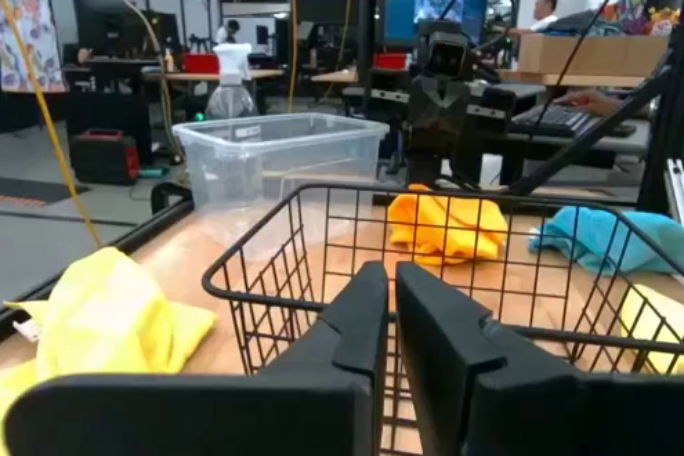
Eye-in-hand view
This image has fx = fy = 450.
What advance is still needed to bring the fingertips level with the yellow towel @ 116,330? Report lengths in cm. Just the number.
19.6
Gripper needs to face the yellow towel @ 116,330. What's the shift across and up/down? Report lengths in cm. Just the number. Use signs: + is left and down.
+19.1, +14.9
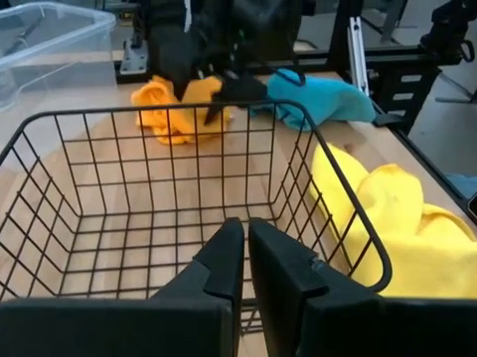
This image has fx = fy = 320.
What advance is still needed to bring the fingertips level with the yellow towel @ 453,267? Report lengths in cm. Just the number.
12.1
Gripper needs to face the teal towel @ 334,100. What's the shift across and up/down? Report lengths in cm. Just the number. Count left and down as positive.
-16.7, -0.5
